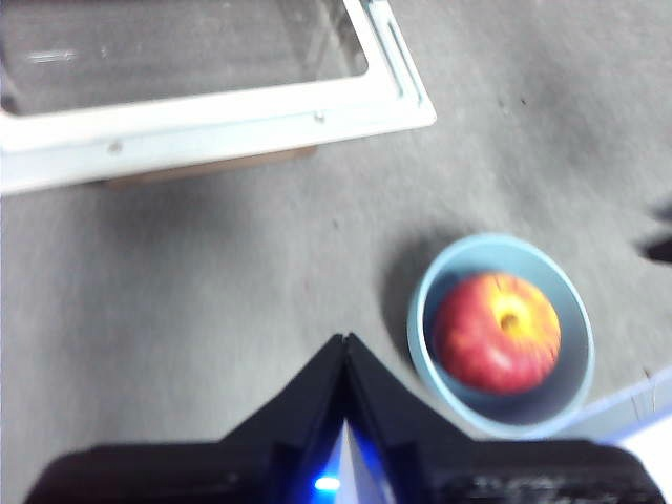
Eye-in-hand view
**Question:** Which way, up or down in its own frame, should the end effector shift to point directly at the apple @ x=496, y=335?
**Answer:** Down

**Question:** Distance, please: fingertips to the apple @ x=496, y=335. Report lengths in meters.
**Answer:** 0.17 m

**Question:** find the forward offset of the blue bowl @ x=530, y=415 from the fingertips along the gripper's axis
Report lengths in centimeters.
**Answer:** 13 cm

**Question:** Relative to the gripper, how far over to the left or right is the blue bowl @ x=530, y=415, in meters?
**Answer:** Right by 0.11 m

